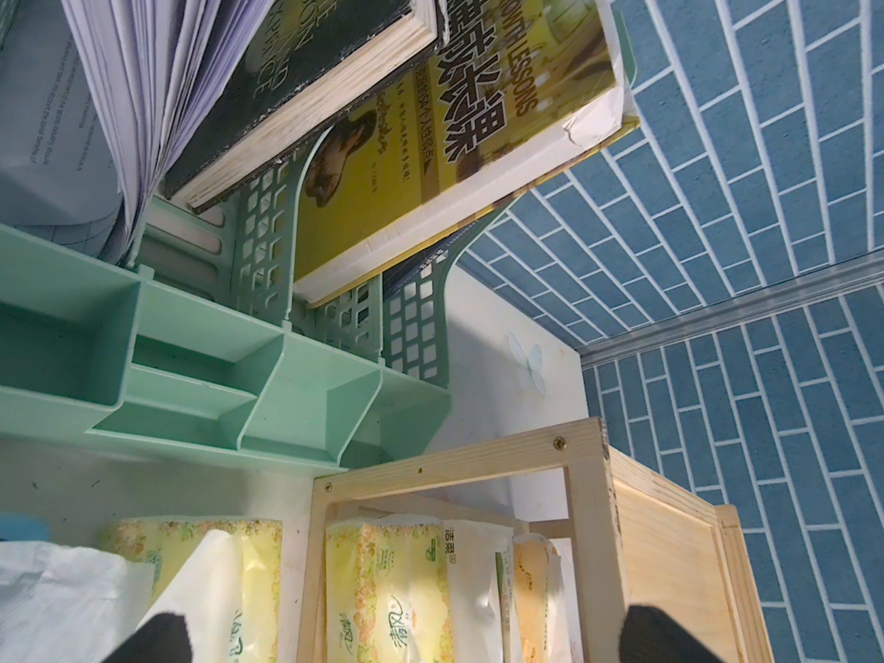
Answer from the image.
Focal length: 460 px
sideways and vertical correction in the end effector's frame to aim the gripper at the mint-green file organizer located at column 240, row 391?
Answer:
left by 0.099m / down by 0.053m
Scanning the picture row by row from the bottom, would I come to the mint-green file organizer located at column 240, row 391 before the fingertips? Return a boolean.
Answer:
false
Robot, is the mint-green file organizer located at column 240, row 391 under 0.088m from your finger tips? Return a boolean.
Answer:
false
